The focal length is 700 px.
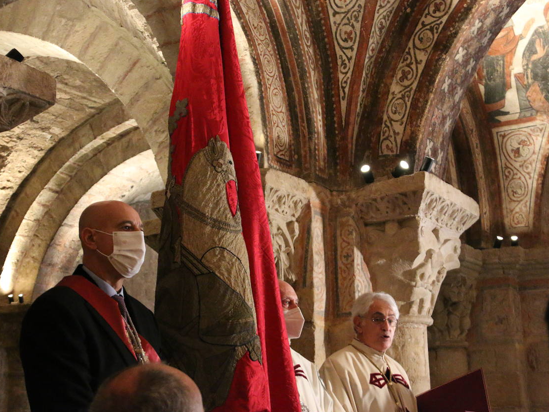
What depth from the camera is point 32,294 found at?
8134 mm

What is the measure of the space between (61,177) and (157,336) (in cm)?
624

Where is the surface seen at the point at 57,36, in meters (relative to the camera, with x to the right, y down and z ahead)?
(-1.63, -1.28, 5.23)

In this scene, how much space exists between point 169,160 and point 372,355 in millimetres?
1640

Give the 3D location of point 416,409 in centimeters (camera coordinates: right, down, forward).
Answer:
(68, 98, 341)

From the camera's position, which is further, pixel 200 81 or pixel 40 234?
pixel 40 234

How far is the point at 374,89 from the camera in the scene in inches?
197

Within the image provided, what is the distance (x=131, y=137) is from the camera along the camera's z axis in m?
7.78

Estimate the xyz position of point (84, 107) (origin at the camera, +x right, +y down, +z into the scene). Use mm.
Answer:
(-2074, -1081, 7599)

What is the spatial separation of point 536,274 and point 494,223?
633mm

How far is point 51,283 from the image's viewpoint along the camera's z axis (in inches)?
328

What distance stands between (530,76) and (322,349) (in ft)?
12.0

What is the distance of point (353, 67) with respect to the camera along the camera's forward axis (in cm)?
493

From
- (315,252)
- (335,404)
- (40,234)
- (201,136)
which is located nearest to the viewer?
(201,136)

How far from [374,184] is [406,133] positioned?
43 centimetres

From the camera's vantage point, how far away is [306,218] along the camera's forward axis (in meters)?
4.66

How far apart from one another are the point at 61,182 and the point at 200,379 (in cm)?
640

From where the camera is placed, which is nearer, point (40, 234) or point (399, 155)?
point (399, 155)

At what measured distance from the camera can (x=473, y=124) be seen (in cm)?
700

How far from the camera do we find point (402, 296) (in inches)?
187

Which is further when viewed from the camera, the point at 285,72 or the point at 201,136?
the point at 285,72

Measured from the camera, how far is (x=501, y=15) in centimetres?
478

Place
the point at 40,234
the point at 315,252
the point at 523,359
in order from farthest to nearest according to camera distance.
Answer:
the point at 40,234, the point at 523,359, the point at 315,252
